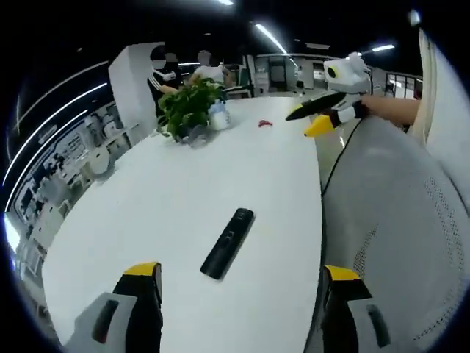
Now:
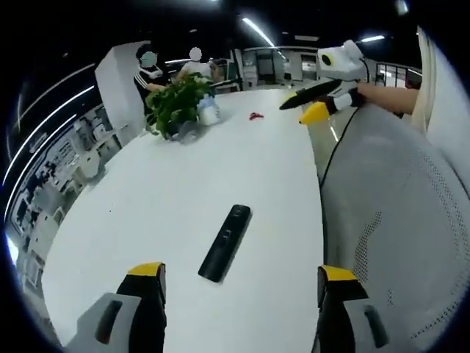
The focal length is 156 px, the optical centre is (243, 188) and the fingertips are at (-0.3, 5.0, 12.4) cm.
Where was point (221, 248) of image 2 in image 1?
[224, 248]
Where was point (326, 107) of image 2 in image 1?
[330, 120]
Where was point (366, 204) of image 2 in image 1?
[366, 214]
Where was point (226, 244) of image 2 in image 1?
[229, 244]
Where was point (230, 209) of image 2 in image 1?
[235, 212]
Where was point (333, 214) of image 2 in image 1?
[333, 218]
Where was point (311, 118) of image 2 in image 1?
[316, 130]
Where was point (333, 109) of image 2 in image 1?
[337, 122]
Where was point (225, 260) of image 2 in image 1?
[226, 259]
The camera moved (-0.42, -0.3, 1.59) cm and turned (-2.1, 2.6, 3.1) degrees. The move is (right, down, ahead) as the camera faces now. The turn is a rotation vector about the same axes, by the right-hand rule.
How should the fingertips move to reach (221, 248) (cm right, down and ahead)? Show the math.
Same point in image 1: (224, 248)
Lens distortion: small
Without the rotation = (224, 248) rotated by (2.1, -2.6, -3.1) degrees = (220, 243)
Parallax in y = 243 - 248 = -5 px, too small to triangulate
Estimated depth ≈ 24.1 cm
Right of the camera ≈ -3.5 cm
Down from the camera ≈ 9.9 cm
From the fingertips = (right, down, depth) - fingertips = (-3.5, 9.9, 24.1) - (-0.3, 5.0, 12.4) = (-3.2, 4.9, 11.7) cm
Is that point where the fingertips would close? no
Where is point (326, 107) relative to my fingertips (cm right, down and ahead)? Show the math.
Same point in image 1: (330, 120)
Lens distortion: too large to triangulate
Estimated depth ≈ 18.7 cm
Right of the camera ≈ 12.6 cm
Down from the camera ≈ -12.4 cm
From the fingertips = (right, down, depth) - fingertips = (12.6, -12.4, 18.7) - (-0.3, 5.0, 12.4) = (12.9, -17.4, 6.3) cm
Is that point where the fingertips would close? no
